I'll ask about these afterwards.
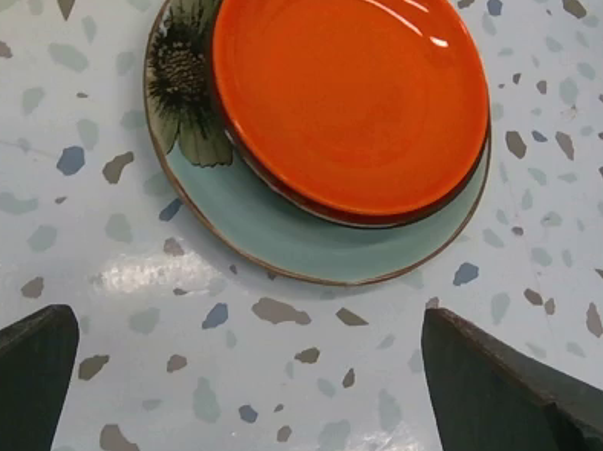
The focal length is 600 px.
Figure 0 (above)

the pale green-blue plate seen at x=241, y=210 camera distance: 29.1 centimeters
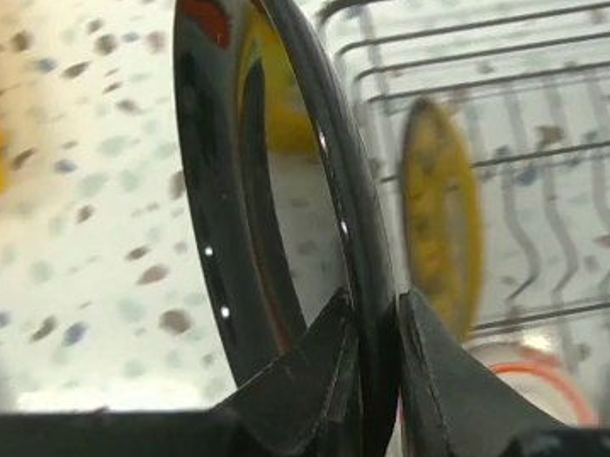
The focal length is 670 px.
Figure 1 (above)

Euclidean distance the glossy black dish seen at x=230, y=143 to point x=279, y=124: 3.8 centimeters
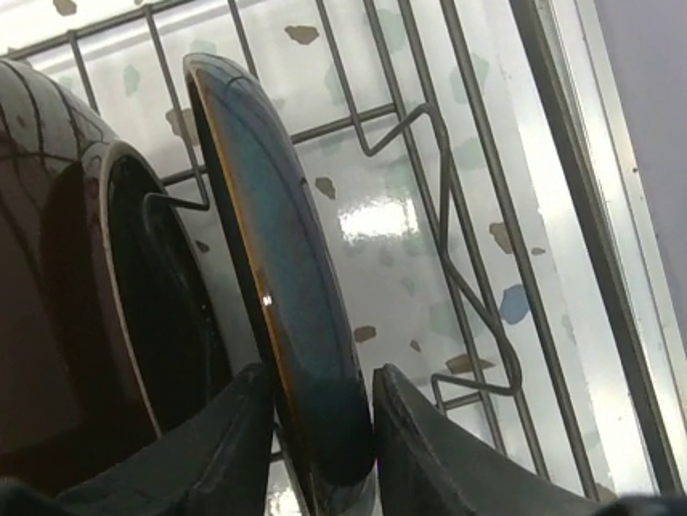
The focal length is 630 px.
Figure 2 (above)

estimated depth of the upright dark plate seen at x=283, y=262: 11.5 centimeters
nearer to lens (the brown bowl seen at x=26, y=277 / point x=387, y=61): the brown bowl seen at x=26, y=277
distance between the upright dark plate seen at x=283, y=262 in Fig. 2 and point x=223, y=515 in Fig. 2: 5.0 centimeters
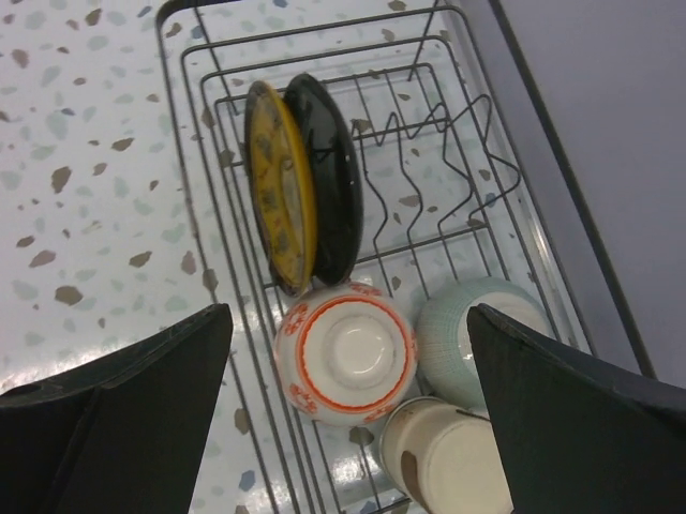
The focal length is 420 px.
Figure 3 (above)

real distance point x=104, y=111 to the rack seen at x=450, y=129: 32.5 centimeters
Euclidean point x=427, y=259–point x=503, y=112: 18.4 centimeters
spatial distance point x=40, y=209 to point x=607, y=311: 51.6 centimeters
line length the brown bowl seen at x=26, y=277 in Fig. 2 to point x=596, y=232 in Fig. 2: 11.1 centimeters
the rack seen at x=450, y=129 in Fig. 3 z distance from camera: 42.1 centimeters
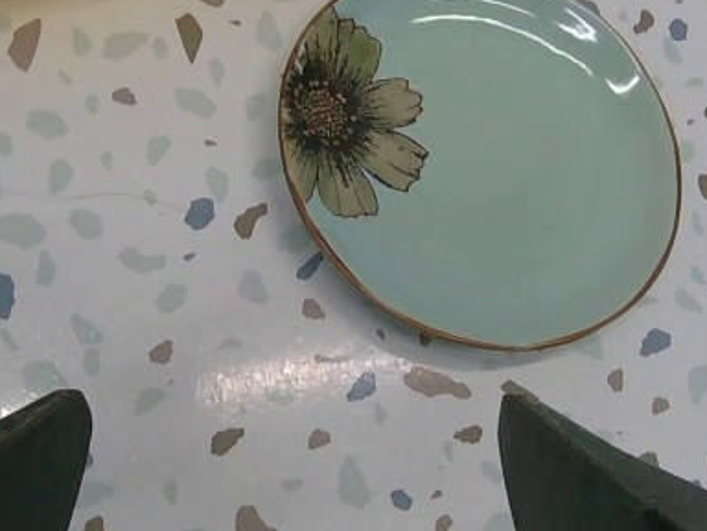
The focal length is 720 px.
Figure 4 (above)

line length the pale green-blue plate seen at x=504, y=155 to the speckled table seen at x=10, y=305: 23.8 centimeters
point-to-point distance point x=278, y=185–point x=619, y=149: 17.6 centimeters
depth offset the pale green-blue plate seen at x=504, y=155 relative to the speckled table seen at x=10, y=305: 7.7 centimeters
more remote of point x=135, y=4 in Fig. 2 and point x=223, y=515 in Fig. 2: point x=135, y=4 in Fig. 2
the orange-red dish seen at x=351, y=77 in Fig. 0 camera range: 31.5 centimeters
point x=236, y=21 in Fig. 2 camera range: 25.0 centimeters
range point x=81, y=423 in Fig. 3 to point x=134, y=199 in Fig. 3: 33.9 centimeters
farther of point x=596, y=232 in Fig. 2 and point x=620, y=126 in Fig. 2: point x=620, y=126 in Fig. 2
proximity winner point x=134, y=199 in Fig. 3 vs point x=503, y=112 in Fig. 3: point x=134, y=199 in Fig. 3
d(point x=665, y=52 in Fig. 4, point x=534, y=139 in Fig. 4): 10.6 centimeters
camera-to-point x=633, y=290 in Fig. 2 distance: 25.8 centimeters
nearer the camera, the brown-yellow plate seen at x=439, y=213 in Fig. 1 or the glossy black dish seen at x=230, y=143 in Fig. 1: the glossy black dish
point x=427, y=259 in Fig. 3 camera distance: 38.9 centimeters
